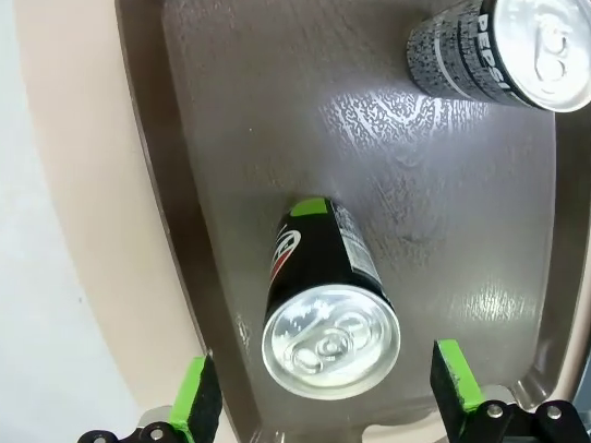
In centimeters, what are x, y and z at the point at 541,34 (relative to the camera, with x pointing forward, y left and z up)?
(10.6, -8.3, 6.5)

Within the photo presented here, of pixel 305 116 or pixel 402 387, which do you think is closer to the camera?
pixel 305 116

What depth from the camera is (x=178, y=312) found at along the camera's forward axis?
0.898 ft

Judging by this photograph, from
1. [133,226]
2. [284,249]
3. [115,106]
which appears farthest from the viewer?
[133,226]

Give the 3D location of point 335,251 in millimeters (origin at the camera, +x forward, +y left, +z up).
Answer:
(163, -16, -12)

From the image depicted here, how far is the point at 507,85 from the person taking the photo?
0.12 metres

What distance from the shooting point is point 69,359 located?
29.1 cm

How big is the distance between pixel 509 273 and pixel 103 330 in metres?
0.32

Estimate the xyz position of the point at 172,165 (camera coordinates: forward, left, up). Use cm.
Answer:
(22.7, 7.3, 3.4)

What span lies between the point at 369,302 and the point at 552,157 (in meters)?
0.20

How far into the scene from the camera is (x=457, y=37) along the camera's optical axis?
0.14 m

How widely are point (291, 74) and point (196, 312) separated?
158 millimetres

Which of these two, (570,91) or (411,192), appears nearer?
(570,91)

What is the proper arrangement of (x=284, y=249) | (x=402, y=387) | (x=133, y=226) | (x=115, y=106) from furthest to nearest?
(x=402, y=387), (x=133, y=226), (x=115, y=106), (x=284, y=249)

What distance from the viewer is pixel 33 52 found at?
20.9 centimetres

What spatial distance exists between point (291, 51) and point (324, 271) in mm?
138

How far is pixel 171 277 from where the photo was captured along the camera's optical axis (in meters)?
0.26

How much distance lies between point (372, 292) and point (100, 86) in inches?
8.06

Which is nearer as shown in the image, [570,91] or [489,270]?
[570,91]

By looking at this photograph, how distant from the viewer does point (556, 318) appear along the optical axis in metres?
0.27

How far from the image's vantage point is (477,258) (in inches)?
10.34

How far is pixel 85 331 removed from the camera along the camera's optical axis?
280 mm

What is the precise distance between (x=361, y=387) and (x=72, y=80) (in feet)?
0.80
